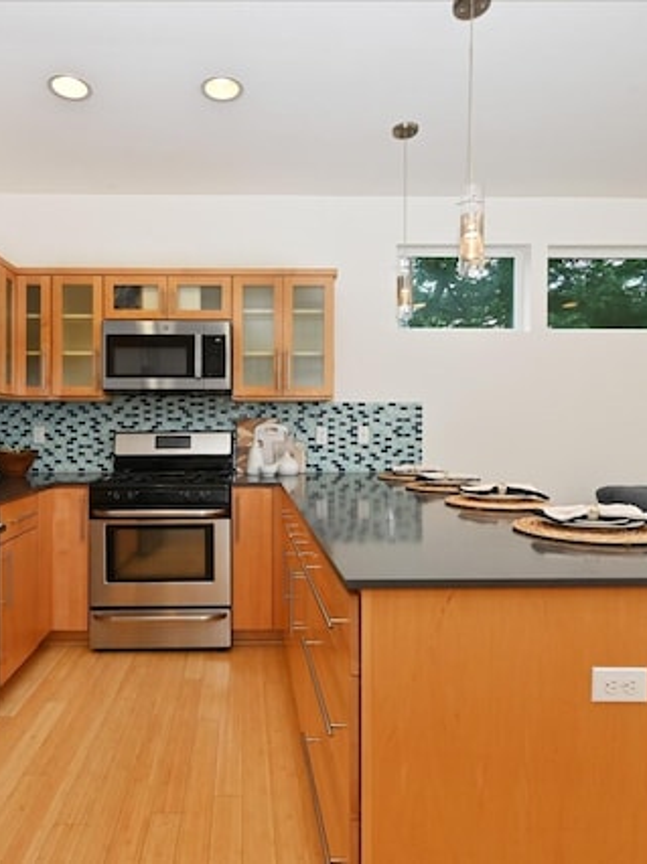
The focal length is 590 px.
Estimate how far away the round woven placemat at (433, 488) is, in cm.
266.7
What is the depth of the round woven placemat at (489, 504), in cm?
209.6
